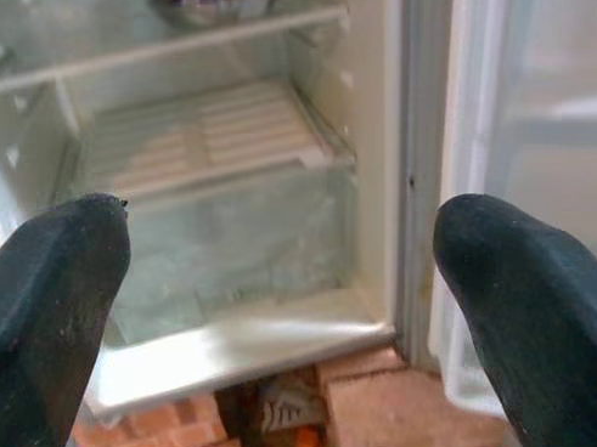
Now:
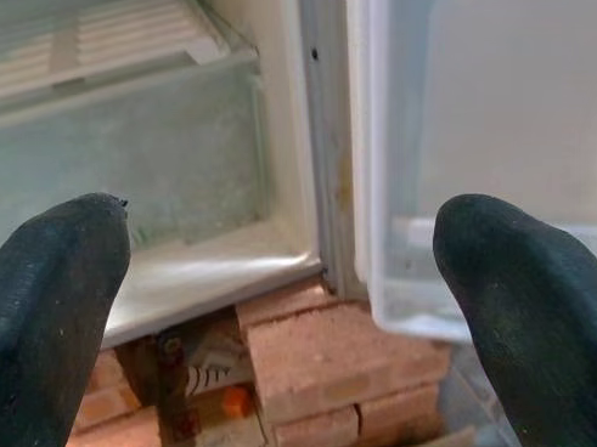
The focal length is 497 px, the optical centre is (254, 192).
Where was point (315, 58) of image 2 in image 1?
[411, 185]
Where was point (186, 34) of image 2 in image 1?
[297, 140]
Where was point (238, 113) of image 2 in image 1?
[334, 202]
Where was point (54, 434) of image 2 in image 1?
on the gripper
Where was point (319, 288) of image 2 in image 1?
[391, 352]
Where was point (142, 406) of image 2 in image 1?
[229, 438]
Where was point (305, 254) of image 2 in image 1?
[382, 323]
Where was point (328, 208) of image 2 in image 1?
[409, 293]
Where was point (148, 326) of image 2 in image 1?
[246, 374]
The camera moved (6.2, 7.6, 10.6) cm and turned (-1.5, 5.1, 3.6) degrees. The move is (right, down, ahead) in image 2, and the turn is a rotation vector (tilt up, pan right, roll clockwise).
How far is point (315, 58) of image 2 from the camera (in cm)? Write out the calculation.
Match in image 1: (411, 185)
Lens distortion: small
With the camera's turn undone = (411, 185) rotated by (1.5, -5.1, -3.6) degrees = (363, 164)
Shift in y = 164 - 58 = 106 px
Pixels from centre = 164 - 192 = -28 px
Depth = (focal length * move down - pixels from centre * move ahead) / shift = (497 * 7.6 - (-28) * 10.6) / 106 = (3777.2 - (-296.8)) / 106 = 4074 / 106 = 38.4 cm
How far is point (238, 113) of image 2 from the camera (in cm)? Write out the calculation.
Match in image 1: (334, 202)
Lens distortion: small
With the camera's turn undone = (334, 202) rotated by (1.5, -5.1, -3.6) degrees = (289, 185)
Shift in y = 185 - 113 = 72 px
Pixels from centre = 185 - 192 = -7 px
Depth = (focal length * move down - pixels from centre * move ahead) / shift = (497 * 7.6 - (-7) * 10.6) / 72 = (3777.2 - (-74.2)) / 72 = 3851.4 / 72 = 53.5 cm
